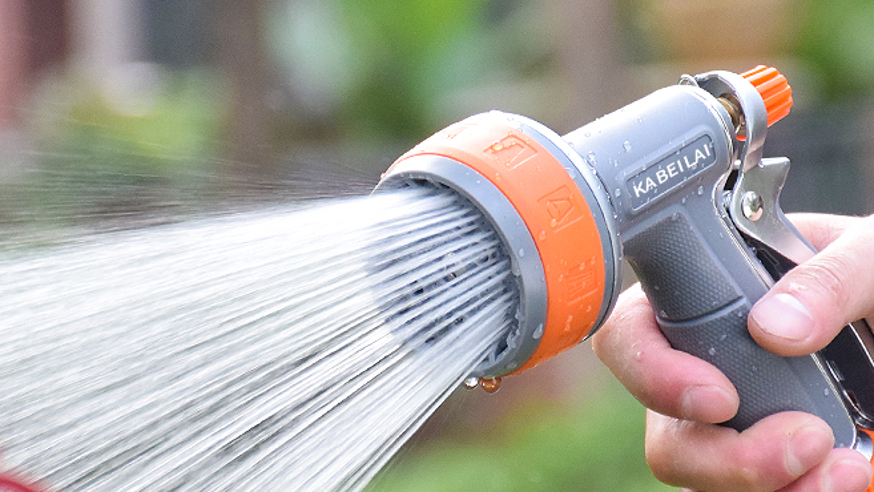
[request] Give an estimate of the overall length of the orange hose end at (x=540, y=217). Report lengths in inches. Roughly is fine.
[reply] Roughly 2 inches.
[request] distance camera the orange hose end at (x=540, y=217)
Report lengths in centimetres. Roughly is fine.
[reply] It's 50 centimetres away.
